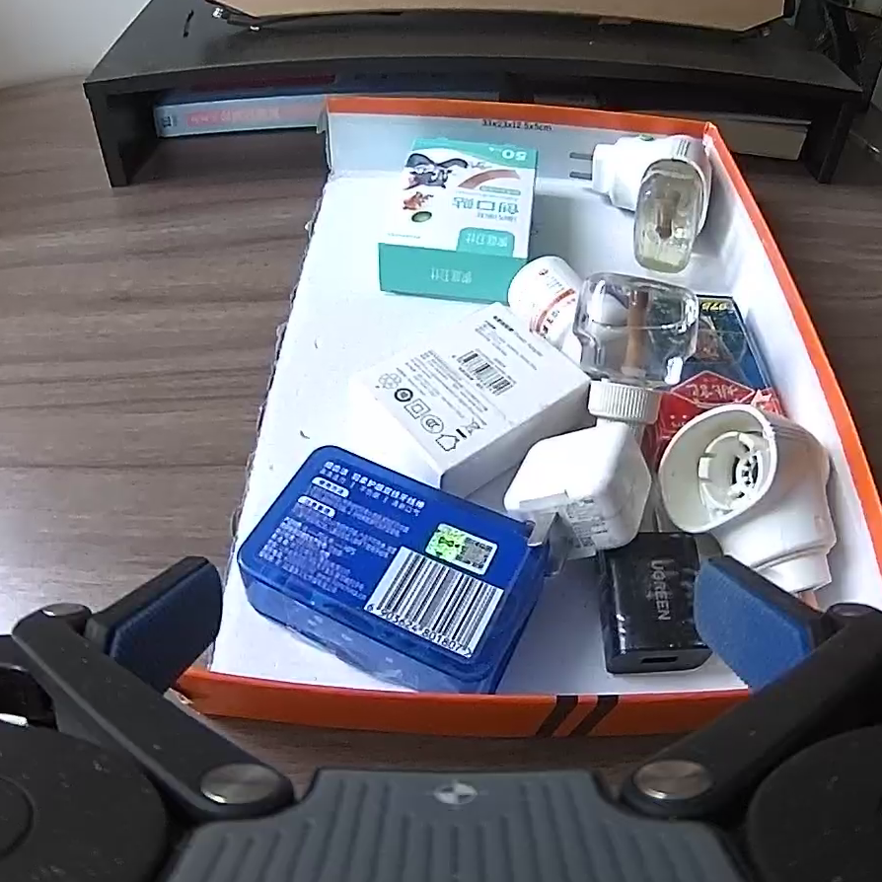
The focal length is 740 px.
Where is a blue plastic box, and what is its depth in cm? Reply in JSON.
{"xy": [416, 583], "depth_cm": 21.7}
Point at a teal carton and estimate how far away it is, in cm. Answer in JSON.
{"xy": [455, 231], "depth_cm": 33.6}
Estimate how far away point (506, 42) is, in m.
0.397
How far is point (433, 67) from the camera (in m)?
0.387
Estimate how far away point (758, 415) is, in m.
0.227
